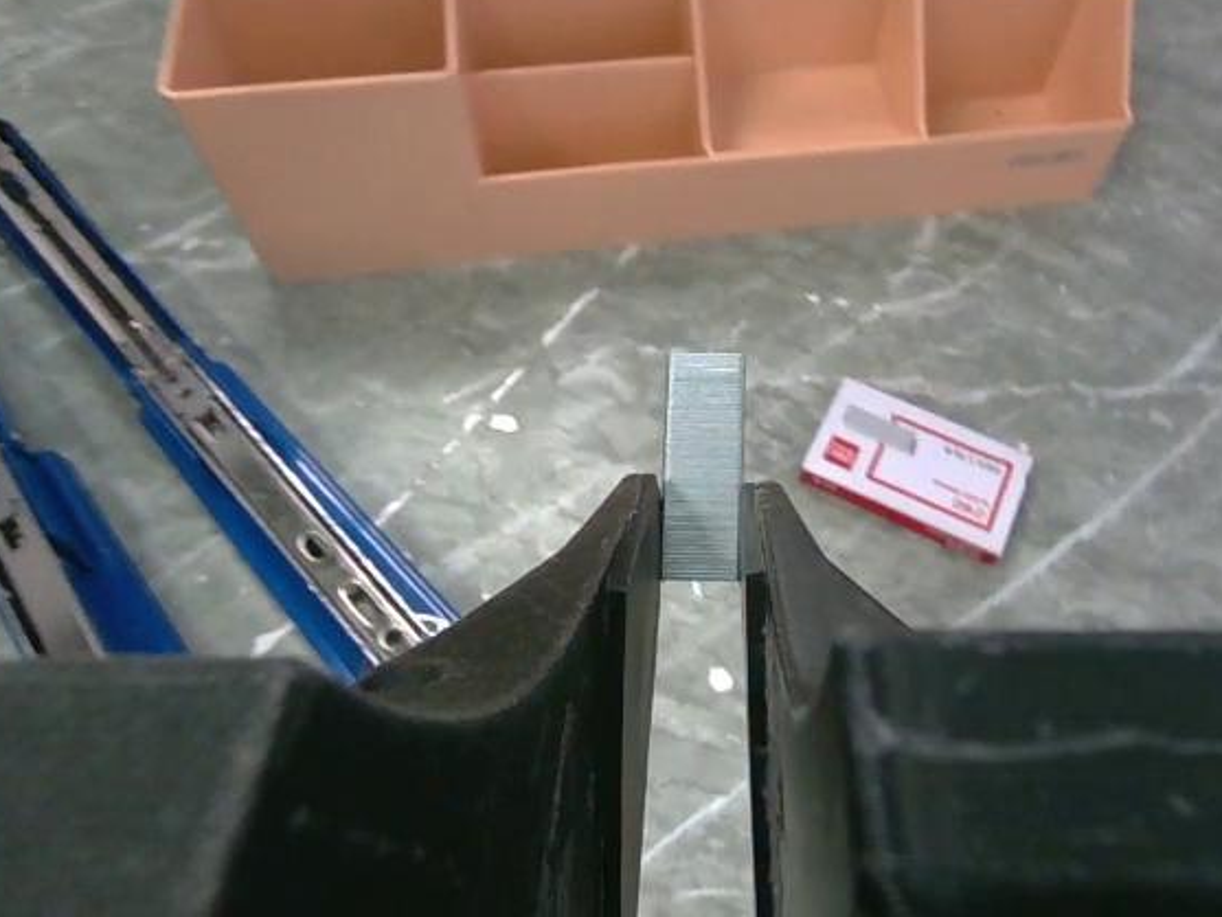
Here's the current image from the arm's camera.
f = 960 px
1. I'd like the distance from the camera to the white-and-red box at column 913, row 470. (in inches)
Its depth is about 12.2 in.
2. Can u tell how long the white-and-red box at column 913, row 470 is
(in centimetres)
Maybe 7.0 cm.
